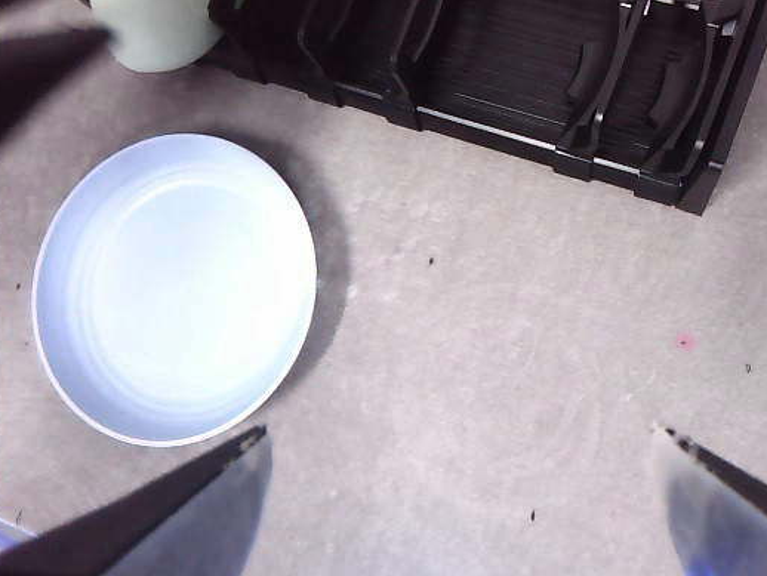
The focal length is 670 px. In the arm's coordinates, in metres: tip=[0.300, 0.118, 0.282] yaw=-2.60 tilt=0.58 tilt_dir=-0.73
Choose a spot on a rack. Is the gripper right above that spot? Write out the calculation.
Rack: pixel (510, 49)
Where the gripper would land: (555, 440)
Error right in the picture ≈ -0.026 m
Error up in the picture ≈ 0.241 m
Picture right, in the arm's axes = (cos(yaw), sin(yaw)) = (cos(-2.60), sin(-2.60)) = (-0.857, -0.516)
Picture up, in the arm's axes = (-sin(yaw), cos(yaw)) = (0.516, -0.857)
Move = error right × picture right + error up × picture up = -0.026 × (-0.857, -0.516) + 0.241 × (0.516, -0.857) = (0.147, -0.193) m
New position = tip + move = (0.300, 0.118) + (0.147, -0.193) = (0.447, -0.075) m
Distance to move = √(0.147² + (-0.193)²) = 0.243 m
Lined up (within 0.02 m)? 0.243 ≥ 0.02, so no
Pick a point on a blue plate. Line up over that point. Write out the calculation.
Blue plate: pixel (173, 289)
Where the gripper would land: (555, 440)
Error right in the picture ≈ -0.254 m
Error up in the picture ≈ 0.096 m
Picture right, in the arm's axes = (cos(yaw), sin(yaw)) = (cos(-2.60), sin(-2.60)) = (-0.857, -0.516)
Picture up, in the arm's axes = (-sin(yaw), cos(yaw)) = (0.516, -0.857)
Move = error right × picture right + error up × picture up = -0.254 × (-0.857, -0.516) + 0.096 × (0.516, -0.857) = (0.267, 0.049) m
New position = tip + move = (0.300, 0.118) + (0.267, 0.049) = (0.567, 0.167) m
Distance to move = √(0.267² + 0.049²) = 0.271 m
Lined up before moving (within 0.02 m)? 0.271 ≥ 0.02, so no
